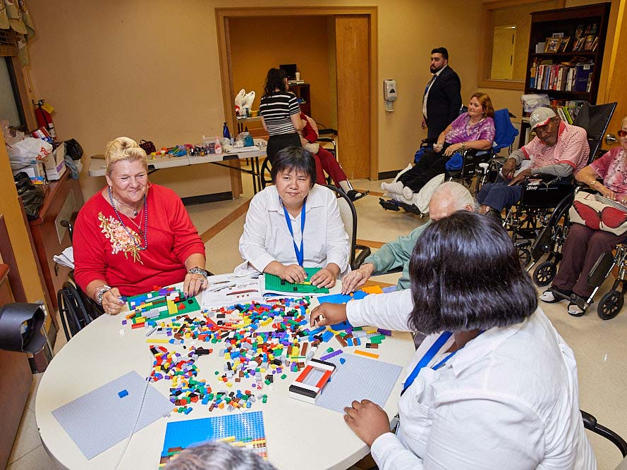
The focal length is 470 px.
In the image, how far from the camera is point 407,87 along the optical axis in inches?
245

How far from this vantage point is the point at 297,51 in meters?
9.63

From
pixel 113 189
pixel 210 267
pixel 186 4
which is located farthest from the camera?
pixel 186 4

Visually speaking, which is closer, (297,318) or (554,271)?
(297,318)

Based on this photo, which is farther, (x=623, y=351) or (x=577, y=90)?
(x=577, y=90)

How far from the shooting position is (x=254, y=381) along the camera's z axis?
1420 millimetres

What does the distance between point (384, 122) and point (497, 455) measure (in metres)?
5.74

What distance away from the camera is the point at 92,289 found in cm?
205

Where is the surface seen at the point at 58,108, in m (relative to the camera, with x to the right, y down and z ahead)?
(-2.72, -1.35, 4.97)

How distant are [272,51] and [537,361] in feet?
31.1

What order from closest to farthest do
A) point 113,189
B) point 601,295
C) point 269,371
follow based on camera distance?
point 269,371 < point 113,189 < point 601,295

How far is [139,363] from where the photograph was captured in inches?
60.4

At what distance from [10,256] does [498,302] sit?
251 centimetres

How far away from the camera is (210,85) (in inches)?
214

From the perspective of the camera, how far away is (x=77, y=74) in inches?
194

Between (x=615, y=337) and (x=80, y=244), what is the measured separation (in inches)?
117

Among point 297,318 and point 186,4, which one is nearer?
point 297,318

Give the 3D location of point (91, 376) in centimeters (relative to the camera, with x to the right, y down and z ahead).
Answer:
(-71, 45, 148)

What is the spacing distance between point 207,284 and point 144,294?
0.87ft

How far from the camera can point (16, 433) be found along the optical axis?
7.27ft

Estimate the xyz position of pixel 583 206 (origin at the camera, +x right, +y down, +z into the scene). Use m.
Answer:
(1.77, -0.19, 3.10)

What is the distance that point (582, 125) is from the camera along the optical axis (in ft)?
13.1

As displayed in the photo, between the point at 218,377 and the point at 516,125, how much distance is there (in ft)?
19.1
